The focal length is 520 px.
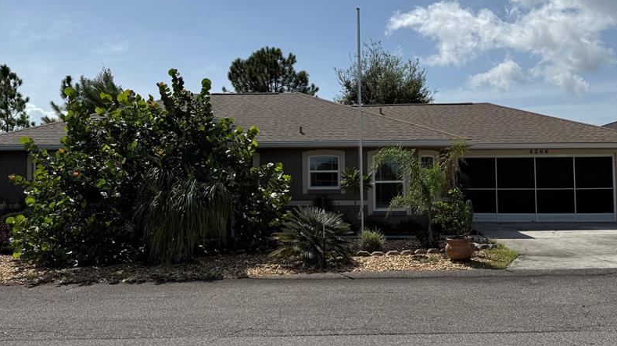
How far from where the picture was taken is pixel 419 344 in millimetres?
5349

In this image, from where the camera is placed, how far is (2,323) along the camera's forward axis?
6589 mm

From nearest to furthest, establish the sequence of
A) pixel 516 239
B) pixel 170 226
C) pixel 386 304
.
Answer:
pixel 386 304 → pixel 170 226 → pixel 516 239

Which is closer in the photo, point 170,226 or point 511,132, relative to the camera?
point 170,226

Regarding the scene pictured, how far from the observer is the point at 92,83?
19.5 m

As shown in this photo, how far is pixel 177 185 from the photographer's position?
9.98 meters

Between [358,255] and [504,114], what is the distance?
11.3 m

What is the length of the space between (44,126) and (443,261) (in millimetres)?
13059

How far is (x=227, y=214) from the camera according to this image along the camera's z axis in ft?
33.1

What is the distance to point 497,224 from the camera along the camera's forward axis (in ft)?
52.8

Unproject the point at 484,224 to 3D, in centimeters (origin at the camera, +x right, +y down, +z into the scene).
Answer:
(554, 162, 1614)

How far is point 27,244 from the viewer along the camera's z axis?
33.3ft

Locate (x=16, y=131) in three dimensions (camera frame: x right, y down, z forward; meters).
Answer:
(-9.14, -1.31, 16.70)

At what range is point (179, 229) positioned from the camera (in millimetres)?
9764

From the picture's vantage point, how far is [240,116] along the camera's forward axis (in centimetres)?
1677

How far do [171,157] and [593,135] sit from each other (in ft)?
43.4

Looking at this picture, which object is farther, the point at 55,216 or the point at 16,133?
the point at 16,133

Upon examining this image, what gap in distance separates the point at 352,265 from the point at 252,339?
13.6ft

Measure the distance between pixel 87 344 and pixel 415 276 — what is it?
16.6 feet

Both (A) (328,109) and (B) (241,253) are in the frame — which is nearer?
(B) (241,253)

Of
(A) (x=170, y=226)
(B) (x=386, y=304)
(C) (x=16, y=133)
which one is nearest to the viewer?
(B) (x=386, y=304)

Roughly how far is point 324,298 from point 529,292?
2.96 m

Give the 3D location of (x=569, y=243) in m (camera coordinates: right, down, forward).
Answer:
(6.11, 1.65, 11.91)
